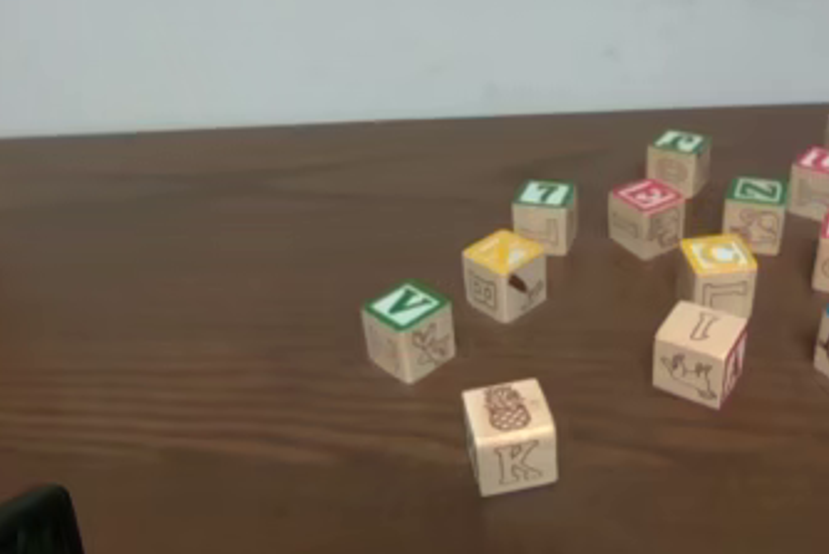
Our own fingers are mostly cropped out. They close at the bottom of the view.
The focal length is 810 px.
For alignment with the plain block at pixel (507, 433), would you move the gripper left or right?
With respect to the fingers, the plain block at pixel (507, 433) is located on the right.
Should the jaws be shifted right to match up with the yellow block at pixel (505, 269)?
yep
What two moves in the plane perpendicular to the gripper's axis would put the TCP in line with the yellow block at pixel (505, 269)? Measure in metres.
In the tool frame, pointing the fingers straight at the yellow block at pixel (505, 269) calls for a shift of 0.021 meters to the right and 0.104 meters down.
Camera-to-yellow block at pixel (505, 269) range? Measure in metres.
Along the camera's viewing axis, the yellow block at pixel (505, 269) is 0.382 meters out.
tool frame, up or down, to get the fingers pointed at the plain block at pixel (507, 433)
To aim directly at the plain block at pixel (507, 433), the end effector must shift, in its own frame, down.
